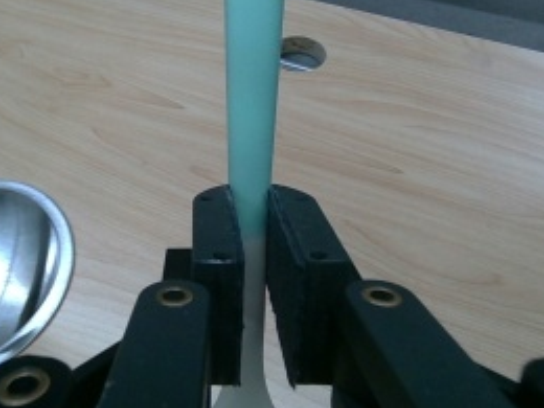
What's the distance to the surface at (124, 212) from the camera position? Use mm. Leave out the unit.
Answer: 307
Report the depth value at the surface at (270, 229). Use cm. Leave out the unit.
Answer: 10
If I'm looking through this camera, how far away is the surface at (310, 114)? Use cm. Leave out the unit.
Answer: 37
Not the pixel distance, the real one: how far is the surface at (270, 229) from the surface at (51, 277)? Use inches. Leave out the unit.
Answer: 9
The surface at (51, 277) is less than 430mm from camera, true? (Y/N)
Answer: Y.
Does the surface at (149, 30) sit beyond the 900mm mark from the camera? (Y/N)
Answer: N.
